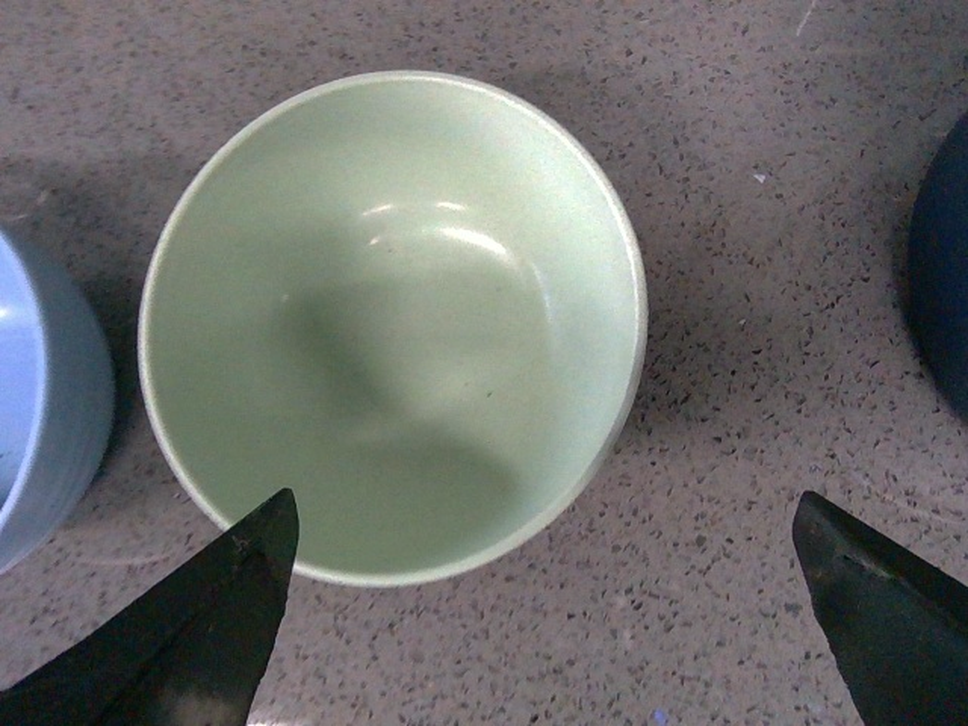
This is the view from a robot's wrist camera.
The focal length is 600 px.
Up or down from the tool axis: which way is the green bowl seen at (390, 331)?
For pointing at the green bowl seen at (390, 331), the required vertical shift in the gripper frame is down.
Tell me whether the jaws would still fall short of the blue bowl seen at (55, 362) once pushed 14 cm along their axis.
no
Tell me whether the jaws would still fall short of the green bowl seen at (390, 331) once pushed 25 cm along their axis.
no
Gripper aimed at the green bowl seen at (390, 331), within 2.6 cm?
no
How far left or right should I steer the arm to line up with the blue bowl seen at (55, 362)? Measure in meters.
The TCP must translate sideways to align with the blue bowl seen at (55, 362), by 0.129 m left.
